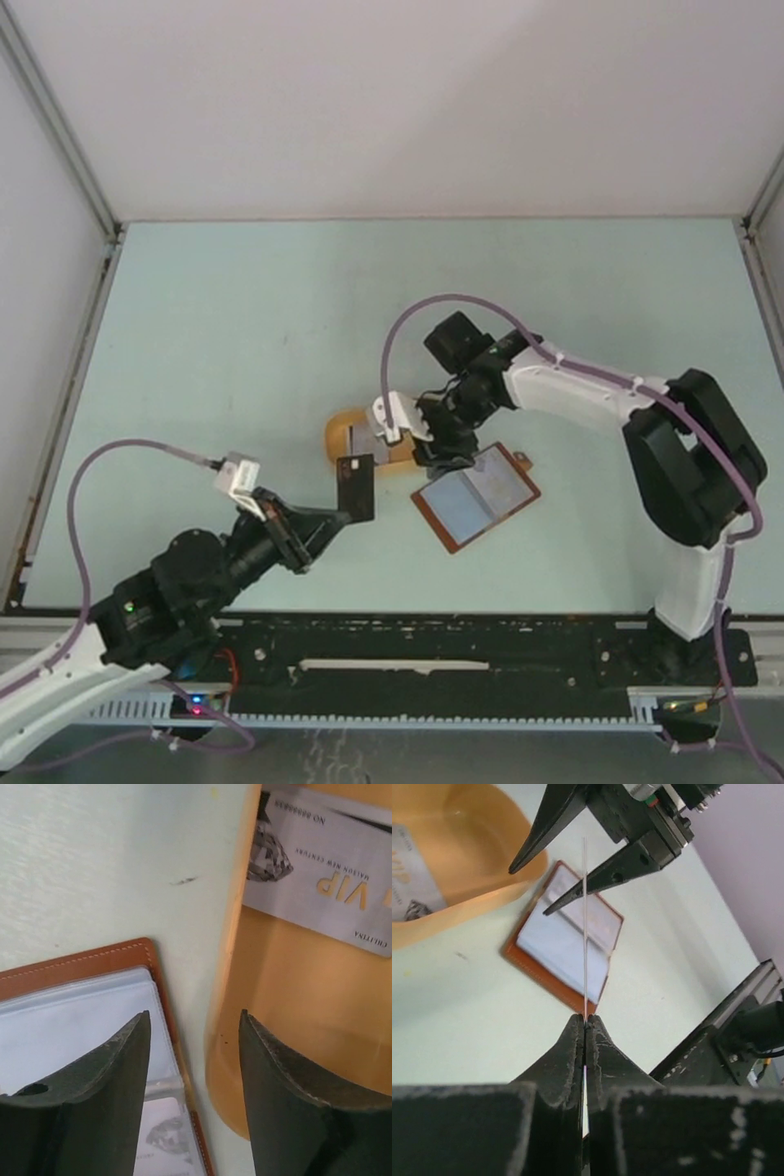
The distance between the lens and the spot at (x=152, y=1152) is 19.4cm.
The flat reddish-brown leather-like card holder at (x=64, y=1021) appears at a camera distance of 18.0cm.
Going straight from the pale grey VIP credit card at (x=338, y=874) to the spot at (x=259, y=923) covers 4.4cm.
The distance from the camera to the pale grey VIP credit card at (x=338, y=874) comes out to 16.8cm.
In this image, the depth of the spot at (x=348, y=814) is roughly 16.5cm.
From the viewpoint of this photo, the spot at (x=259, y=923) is 17.9cm away.
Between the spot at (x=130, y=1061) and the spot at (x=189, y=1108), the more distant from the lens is the spot at (x=189, y=1108).
